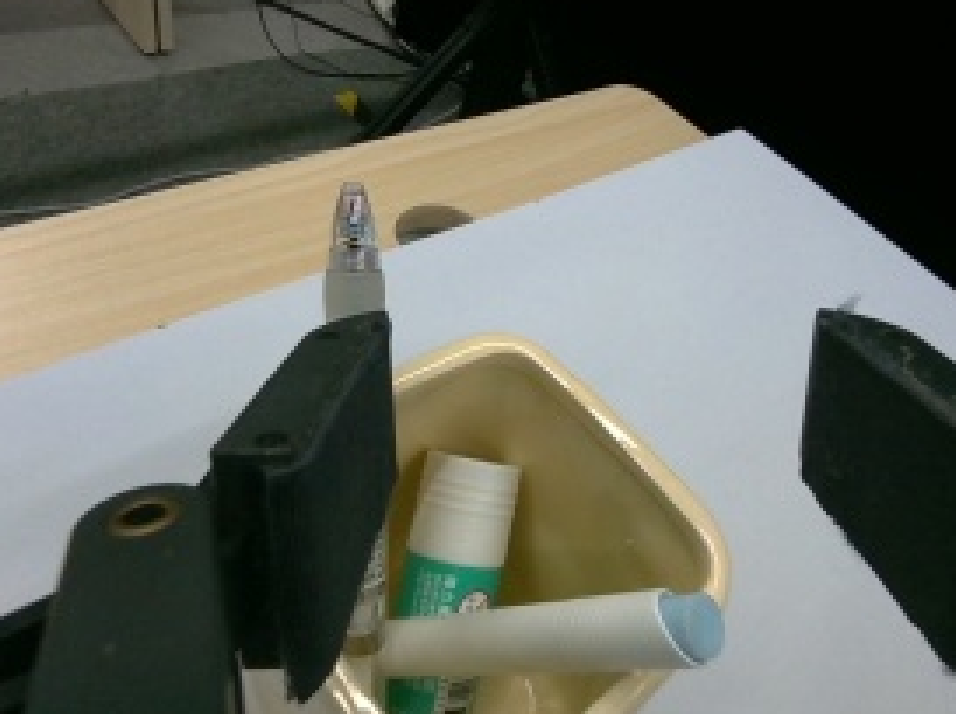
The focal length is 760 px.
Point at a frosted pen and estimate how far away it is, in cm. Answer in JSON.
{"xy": [628, 631], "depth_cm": 12.5}
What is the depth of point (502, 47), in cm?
138.7
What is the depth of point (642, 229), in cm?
42.2
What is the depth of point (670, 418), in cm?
33.4
